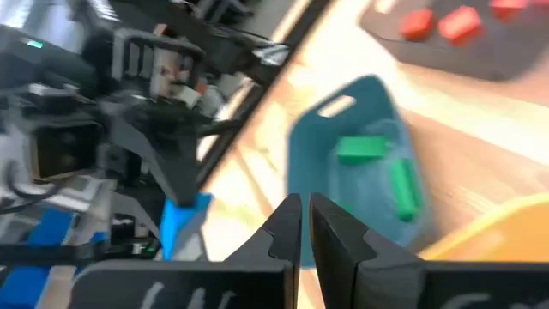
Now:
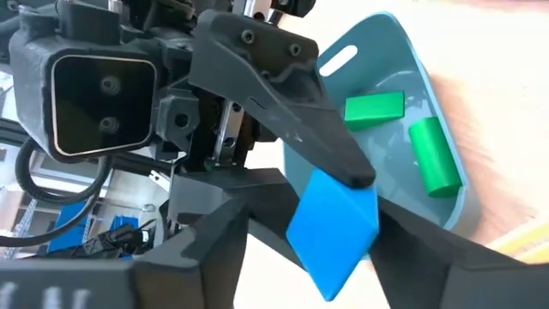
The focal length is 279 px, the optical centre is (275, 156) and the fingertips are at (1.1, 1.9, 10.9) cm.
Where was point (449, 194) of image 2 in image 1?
[413, 219]
